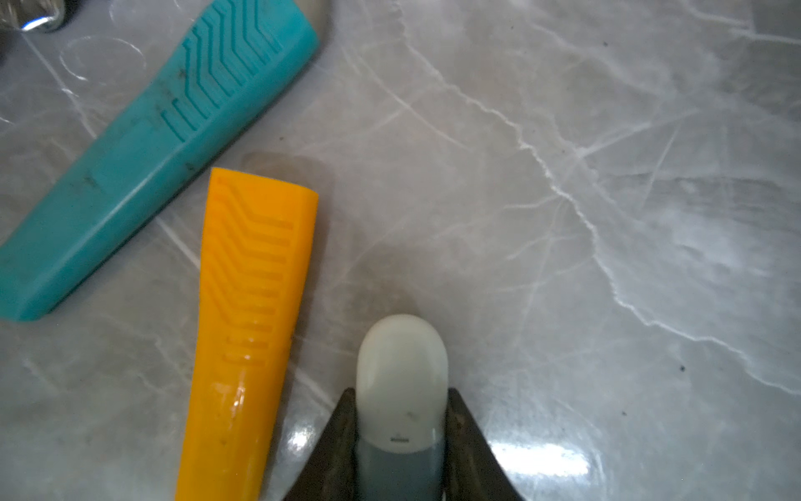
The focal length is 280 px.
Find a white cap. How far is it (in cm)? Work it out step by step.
Pixel: (401, 366)
Opposite edges: (356, 384), (447, 384)
Apparent size = 447 - 356 = 91 px
Physical size ≈ 2.7 cm
Depth = focal length × physical size / apparent size = 280 × 2.7 / 91 = 8.3 cm
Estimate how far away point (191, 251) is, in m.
0.102
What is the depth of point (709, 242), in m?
0.100
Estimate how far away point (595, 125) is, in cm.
10.2
